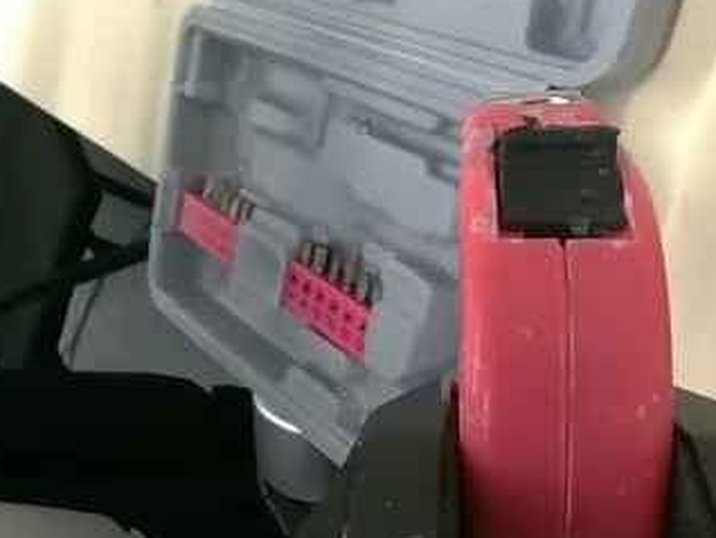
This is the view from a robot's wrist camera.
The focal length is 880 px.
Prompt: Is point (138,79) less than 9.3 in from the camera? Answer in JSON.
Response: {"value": false}

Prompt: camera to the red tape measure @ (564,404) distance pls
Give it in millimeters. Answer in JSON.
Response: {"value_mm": 68}

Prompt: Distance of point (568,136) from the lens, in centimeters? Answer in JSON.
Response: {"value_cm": 8.4}

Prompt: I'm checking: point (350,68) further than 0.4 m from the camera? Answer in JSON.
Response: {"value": false}

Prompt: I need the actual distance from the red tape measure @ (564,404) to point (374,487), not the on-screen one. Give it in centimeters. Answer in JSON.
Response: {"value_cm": 1.6}

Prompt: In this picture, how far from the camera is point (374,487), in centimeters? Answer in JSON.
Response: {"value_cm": 6.8}

